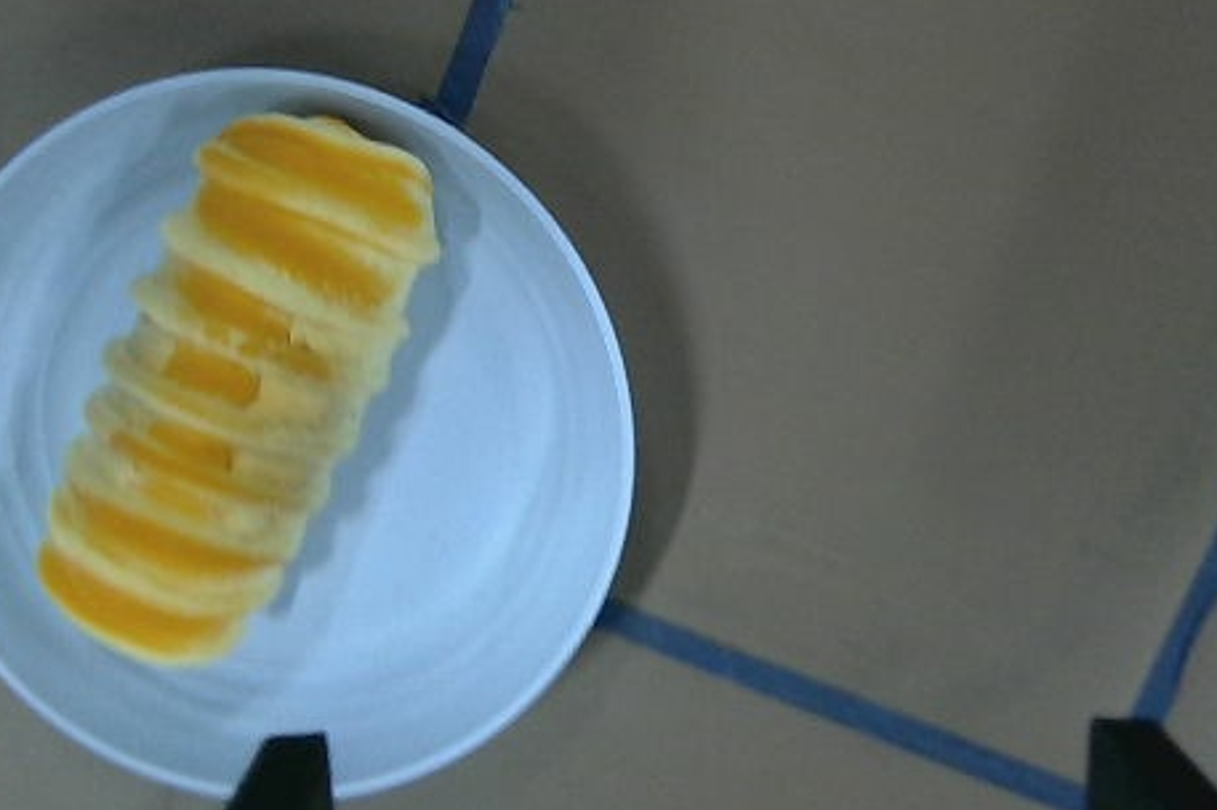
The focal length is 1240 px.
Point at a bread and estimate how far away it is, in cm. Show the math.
Position in the image: (222, 419)
Edges: (110, 645), (356, 131)
Apparent span = sqrt((356 - 110)^2 + (645 - 131)^2) = 570 px
Real span ≈ 14.6 cm
Depth = focal length * real span / apparent span = 1240 * 14.6 / 570 = 31.8 cm
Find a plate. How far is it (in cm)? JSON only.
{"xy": [448, 584], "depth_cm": 34.8}
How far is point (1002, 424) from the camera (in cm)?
33.6
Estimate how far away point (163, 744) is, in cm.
34.3
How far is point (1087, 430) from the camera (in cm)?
33.5
